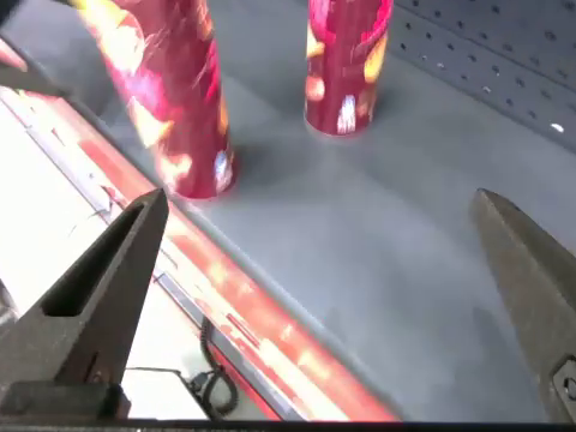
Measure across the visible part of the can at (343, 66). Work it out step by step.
Actual size ≈ 5.9 cm
Opposite edges: (308, 65), (381, 68)
Apparent size = √((381 − 308)² + (68 − 65)²) = 73 px
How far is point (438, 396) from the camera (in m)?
0.25
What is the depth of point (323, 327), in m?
0.28
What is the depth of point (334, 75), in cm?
30.4
